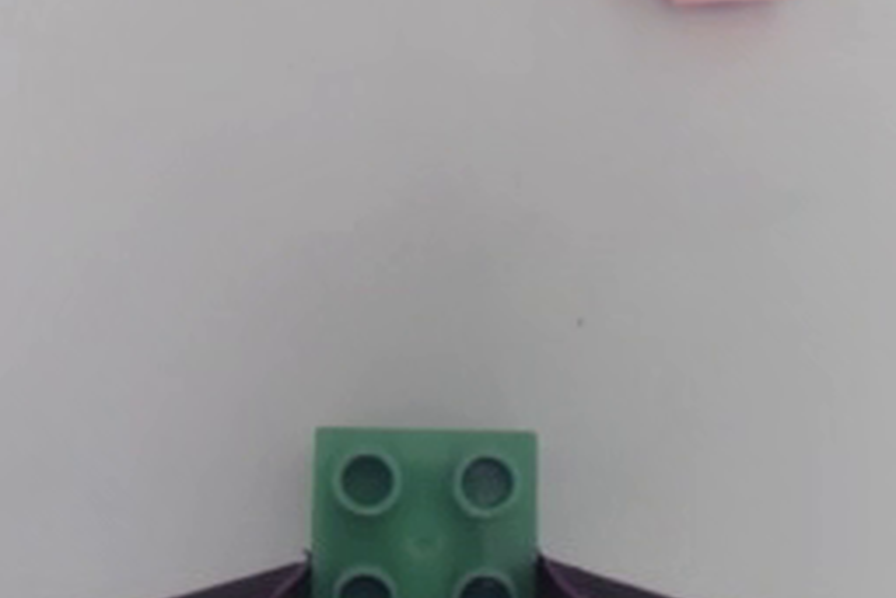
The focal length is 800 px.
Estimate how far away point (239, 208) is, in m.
0.137
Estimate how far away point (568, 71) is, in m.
0.146
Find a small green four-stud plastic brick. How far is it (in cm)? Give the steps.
Position in the image: (421, 498)
Edge pixels: (313, 538), (537, 538)
Size in the image = 537 − 313 = 224 px
Actual size ≈ 3.0 cm
Distance from the camera = focal length × actual size / size in the image = 800 × 3.0 / 224 = 10.7 cm
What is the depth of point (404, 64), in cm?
14.4
